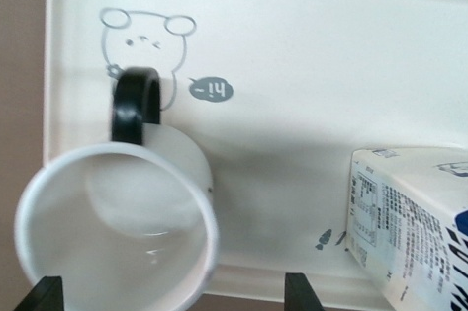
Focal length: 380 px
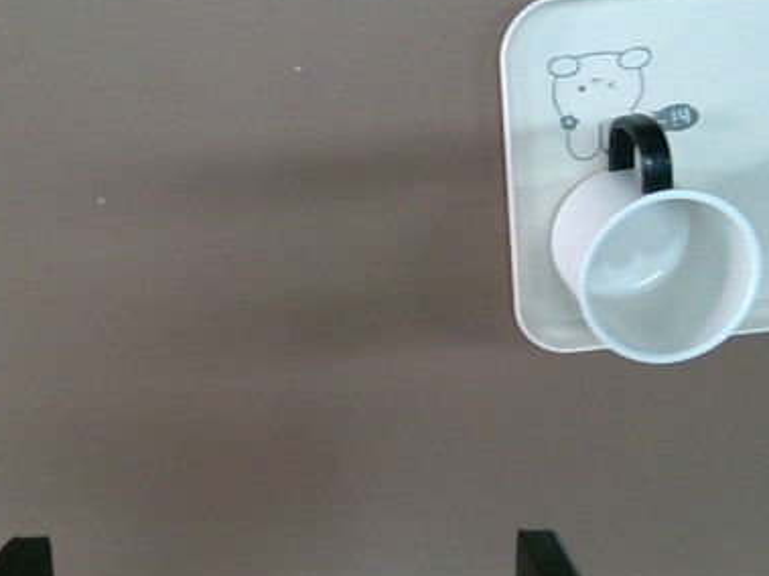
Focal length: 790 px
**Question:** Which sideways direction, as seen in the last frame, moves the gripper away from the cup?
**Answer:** Left

